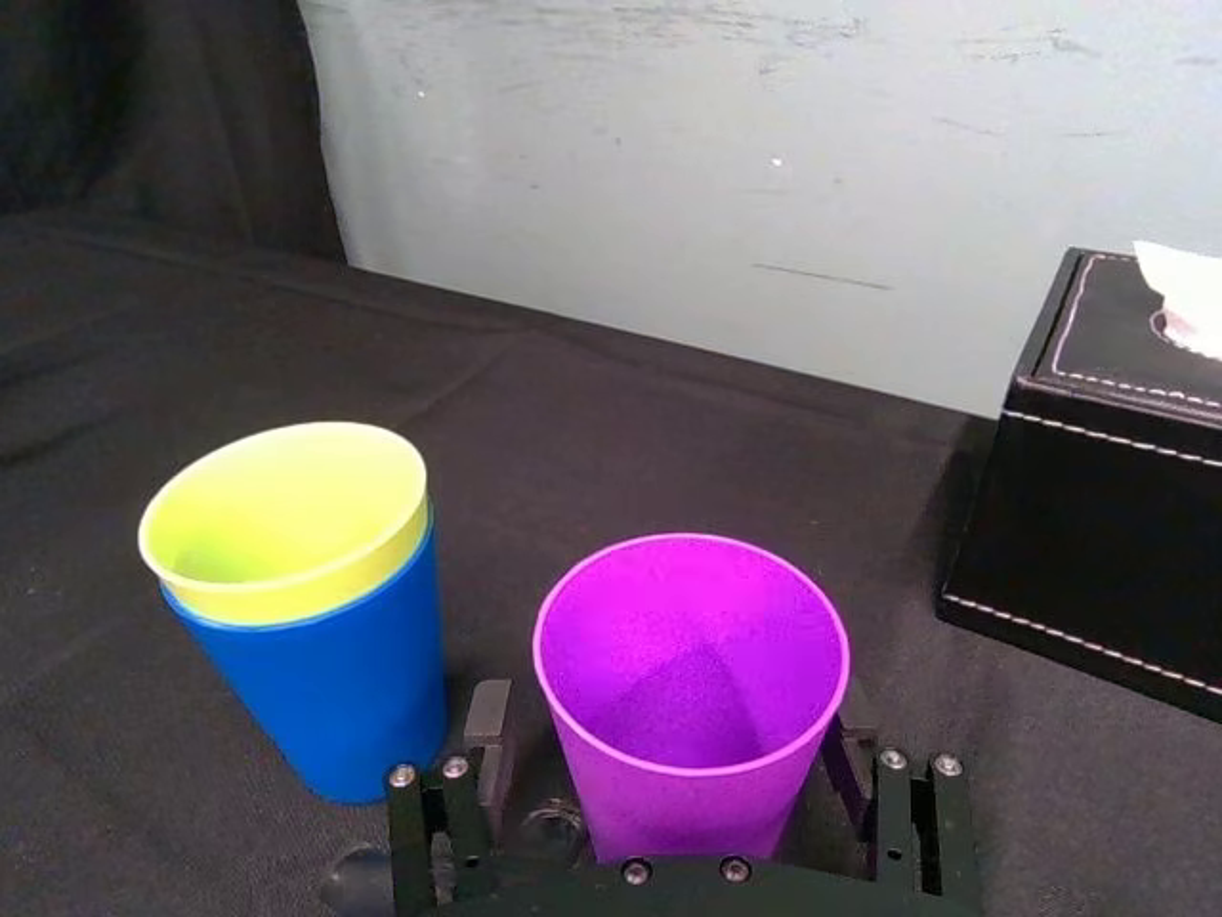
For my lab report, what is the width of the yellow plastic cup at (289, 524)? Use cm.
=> 6.0
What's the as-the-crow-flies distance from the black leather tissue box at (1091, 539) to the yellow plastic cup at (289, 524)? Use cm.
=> 22.8
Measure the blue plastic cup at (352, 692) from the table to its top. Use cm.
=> 8.0
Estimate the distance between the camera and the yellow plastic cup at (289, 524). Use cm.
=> 20.5
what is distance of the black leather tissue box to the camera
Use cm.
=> 21.8
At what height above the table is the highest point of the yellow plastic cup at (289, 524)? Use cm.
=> 9.4
